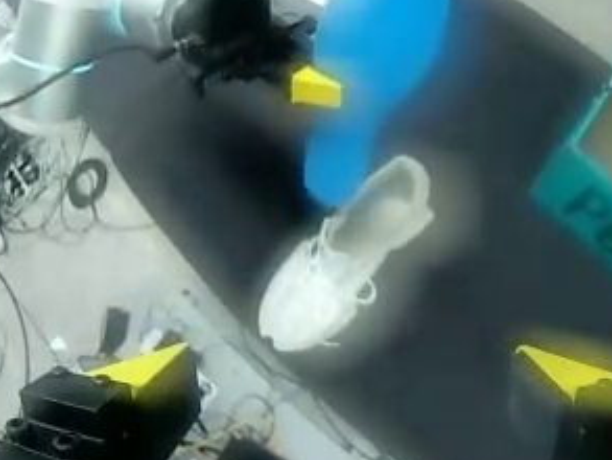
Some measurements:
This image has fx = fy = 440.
**Question:** What's the camera depth reading for the spot at (163, 337)? Tell me briefly.
**Answer:** 1241 millimetres.

**Question:** From the camera's viewpoint, is the spot at (485, 404) closer in than the spot at (433, 147)? Write 1 for yes and 0 for no.
**Answer:** 1

**Question:** Give me the depth of the spot at (489, 258). Answer in a sentence.
**Answer:** I'd say 560 millimetres.

**Question:** From where the camera stands, is the spot at (293, 251) or the spot at (347, 185) closer? Answer in a sentence.
**Answer:** The spot at (347, 185) sits closer.

